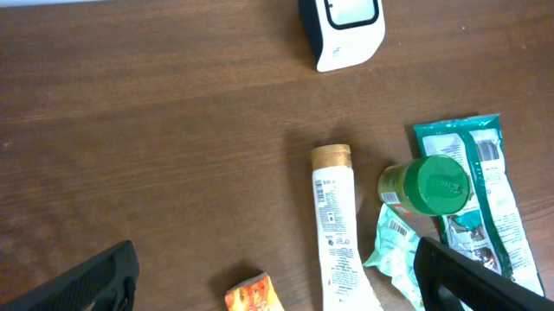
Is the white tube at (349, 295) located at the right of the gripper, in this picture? yes
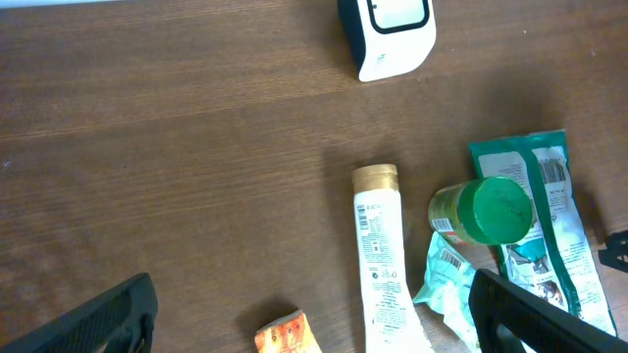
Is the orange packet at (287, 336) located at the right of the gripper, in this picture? no
